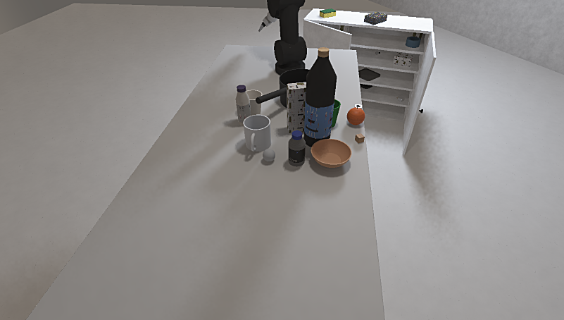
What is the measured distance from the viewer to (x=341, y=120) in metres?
1.127

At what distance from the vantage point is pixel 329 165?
0.892m

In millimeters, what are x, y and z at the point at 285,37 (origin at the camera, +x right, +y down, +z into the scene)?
(16, -524, 1312)

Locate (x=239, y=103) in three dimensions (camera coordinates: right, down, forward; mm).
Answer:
(-144, -194, 1045)

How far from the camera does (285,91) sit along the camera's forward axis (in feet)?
3.633

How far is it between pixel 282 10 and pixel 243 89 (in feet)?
1.521

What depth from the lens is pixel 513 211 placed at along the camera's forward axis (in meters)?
1.833

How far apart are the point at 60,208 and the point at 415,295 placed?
2.096 meters

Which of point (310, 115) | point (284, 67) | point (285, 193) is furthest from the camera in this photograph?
point (284, 67)

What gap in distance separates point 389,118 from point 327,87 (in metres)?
1.891

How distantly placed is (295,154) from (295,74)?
47.7cm

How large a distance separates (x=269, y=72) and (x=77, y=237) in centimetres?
143.3

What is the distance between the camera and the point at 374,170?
6.959 ft

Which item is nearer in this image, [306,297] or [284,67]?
[306,297]

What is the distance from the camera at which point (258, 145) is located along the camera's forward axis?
982 mm

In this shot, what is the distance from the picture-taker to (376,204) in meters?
1.897

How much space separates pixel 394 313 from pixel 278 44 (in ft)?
4.355

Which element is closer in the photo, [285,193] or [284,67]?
[285,193]

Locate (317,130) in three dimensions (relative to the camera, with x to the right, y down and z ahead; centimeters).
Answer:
(11.1, -9.4, 95.8)

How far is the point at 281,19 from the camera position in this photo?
4.200 ft

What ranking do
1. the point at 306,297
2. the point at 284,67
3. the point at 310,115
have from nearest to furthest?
1. the point at 306,297
2. the point at 310,115
3. the point at 284,67

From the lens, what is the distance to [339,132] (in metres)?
1.071
